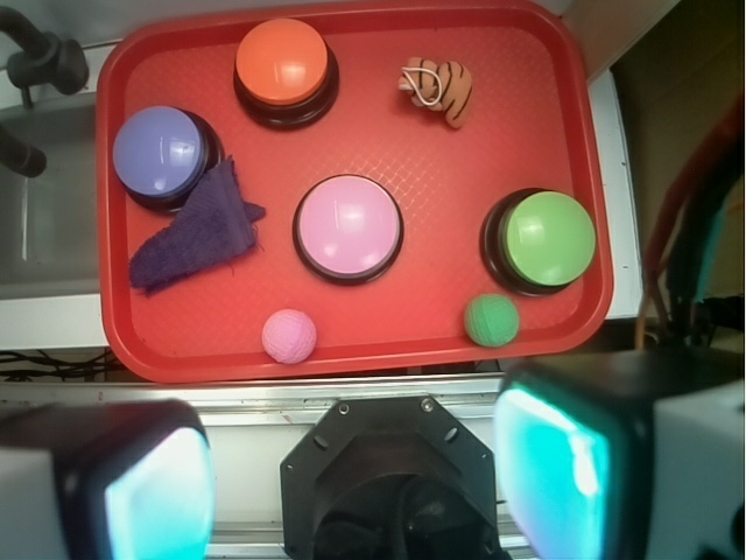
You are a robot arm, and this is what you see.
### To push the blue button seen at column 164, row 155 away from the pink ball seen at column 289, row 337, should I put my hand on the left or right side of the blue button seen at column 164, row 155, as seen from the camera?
Right.

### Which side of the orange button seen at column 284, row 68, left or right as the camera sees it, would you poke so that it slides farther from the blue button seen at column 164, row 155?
Left.

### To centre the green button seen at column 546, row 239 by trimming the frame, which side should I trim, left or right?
Left.

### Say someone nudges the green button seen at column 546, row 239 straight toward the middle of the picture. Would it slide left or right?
Left.

